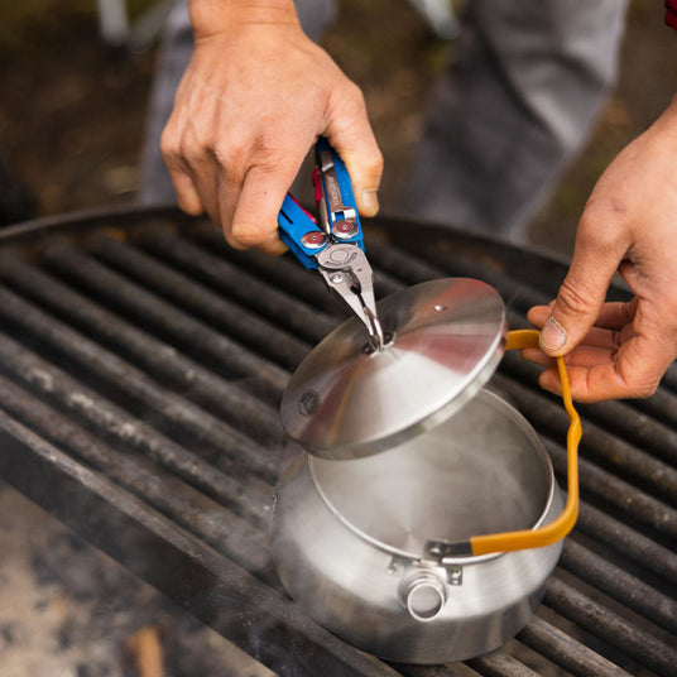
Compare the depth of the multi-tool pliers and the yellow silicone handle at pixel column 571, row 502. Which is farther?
The multi-tool pliers

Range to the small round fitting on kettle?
Roughly 54.4 centimeters

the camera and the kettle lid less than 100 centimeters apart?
Yep

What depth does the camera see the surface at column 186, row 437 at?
Roughly 72.2 centimeters

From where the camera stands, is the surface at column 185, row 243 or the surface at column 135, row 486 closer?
The surface at column 135, row 486

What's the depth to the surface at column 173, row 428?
Roughly 71.7 centimeters

